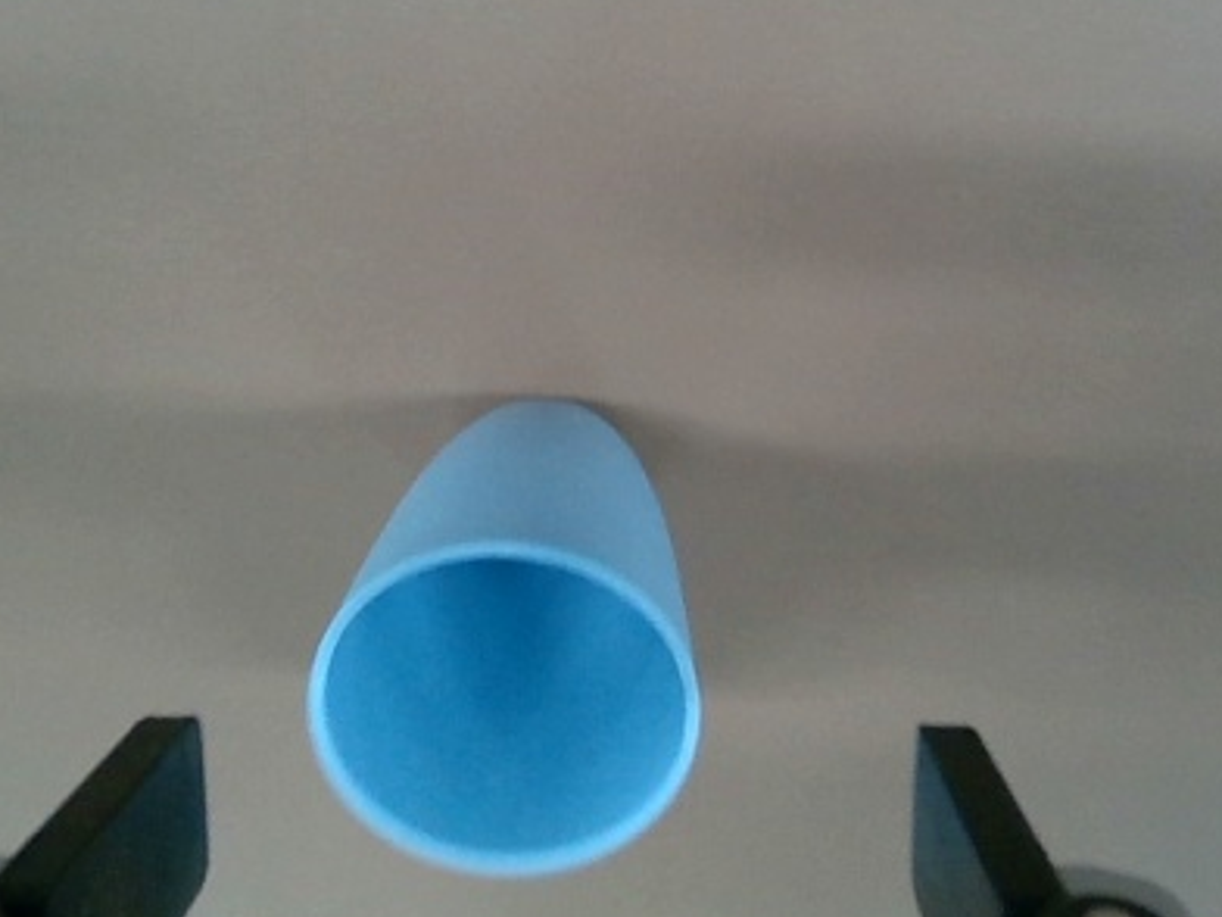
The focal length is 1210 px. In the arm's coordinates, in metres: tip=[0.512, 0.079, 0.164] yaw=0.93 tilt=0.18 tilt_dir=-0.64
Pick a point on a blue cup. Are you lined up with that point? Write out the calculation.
Blue cup: pixel (500, 675)
Spot straight below the gripper: (602, 354)
Offset right in the picture ≈ -0.027 m
Offset up in the picture ≈ -0.070 m
Picture right, in the arm's axes = (cos(yaw), sin(yaw)) = (cos(0.93), sin(0.93)) = (0.598, 0.802)
Picture up, in the arm's axes = (-sin(yaw), cos(yaw)) = (-0.802, 0.598)
Move = offset right × picture right + offset up × picture up = -0.027 × (0.598, 0.802) + (-0.070) × (-0.802, 0.598) = (0.040, -0.064) m
Goal = tip + move = (0.512, 0.079) + (0.040, -0.064) = (0.552, 0.015) m
Distance to move = √(0.040² + (-0.064)²) = 0.075 m
Lined up (within 0.02 m)? 0.075 ≥ 0.02, so no
